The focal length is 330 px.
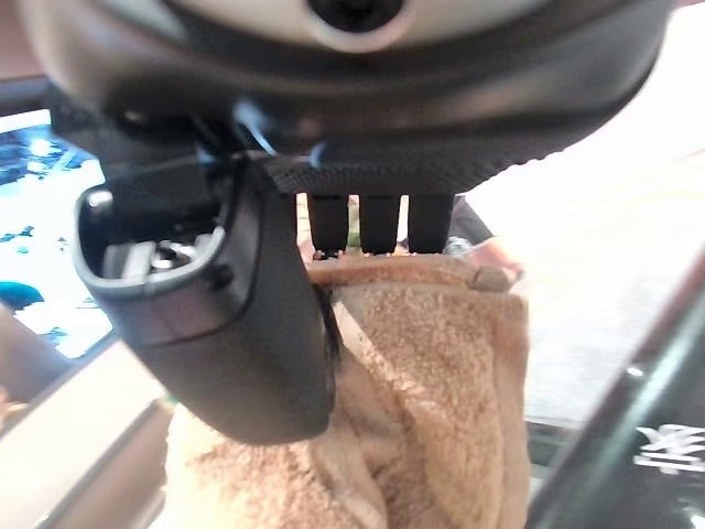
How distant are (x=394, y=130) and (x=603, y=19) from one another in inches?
1.18

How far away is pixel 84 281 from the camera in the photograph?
0.059 metres

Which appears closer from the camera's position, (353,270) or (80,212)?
(80,212)

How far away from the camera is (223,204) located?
0.196ft

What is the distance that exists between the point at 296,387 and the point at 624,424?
0.226m

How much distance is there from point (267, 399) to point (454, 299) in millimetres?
58

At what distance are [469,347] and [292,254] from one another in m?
0.058

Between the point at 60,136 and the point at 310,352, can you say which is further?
the point at 310,352

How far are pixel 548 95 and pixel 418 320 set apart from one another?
62mm

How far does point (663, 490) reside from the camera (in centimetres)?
16.7

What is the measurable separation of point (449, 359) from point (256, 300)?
0.193 ft

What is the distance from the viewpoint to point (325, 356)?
0.087 metres

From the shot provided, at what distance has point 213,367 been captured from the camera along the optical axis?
0.070 meters

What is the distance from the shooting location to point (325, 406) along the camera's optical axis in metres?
0.088

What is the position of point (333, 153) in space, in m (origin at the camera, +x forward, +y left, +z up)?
(0.060, 0.003, 0.022)

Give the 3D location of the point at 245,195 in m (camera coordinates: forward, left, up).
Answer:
(0.061, 0.019, 0.015)

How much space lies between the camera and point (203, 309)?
0.195ft

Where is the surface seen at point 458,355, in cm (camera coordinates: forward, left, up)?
(9.5, -3.2, -2.3)

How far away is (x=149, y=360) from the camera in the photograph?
6.9 centimetres

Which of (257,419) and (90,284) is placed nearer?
(90,284)

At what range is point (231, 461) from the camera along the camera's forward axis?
0.300 feet
